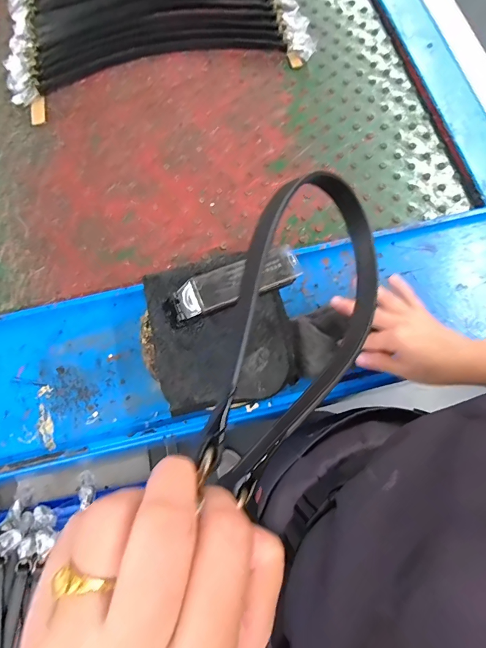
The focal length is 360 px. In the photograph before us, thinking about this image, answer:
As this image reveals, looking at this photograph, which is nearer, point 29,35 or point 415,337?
point 415,337

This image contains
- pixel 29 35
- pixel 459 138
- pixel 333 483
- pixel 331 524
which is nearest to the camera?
pixel 331 524

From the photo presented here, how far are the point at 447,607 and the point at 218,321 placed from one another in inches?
12.25

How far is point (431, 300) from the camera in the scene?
496 mm

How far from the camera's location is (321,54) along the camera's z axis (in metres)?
0.66

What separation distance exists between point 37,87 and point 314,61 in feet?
1.62

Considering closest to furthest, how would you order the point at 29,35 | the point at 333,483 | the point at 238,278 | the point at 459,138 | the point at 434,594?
the point at 434,594, the point at 333,483, the point at 238,278, the point at 459,138, the point at 29,35

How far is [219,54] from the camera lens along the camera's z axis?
670 mm

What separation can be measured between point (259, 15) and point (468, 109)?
41.9cm

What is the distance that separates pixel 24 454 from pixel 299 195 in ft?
1.68

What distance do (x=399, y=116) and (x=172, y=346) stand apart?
55.0 centimetres

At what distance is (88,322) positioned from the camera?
1.620ft

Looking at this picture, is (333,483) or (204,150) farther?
(204,150)

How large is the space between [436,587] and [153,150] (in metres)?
0.65

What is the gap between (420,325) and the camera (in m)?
0.38

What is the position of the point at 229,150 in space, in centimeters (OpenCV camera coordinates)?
(-2.2, -28.6, 59.9)

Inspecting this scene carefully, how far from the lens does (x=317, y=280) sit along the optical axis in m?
0.50

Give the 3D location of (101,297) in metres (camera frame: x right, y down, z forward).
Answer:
(-0.195, -0.036, 0.499)

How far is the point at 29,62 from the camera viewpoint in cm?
64.5

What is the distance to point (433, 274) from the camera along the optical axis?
0.51 m

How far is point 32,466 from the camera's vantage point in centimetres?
42.8

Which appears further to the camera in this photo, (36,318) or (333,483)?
(36,318)

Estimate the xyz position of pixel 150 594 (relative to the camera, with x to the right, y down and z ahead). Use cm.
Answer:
(-2.5, 7.3, 9.8)
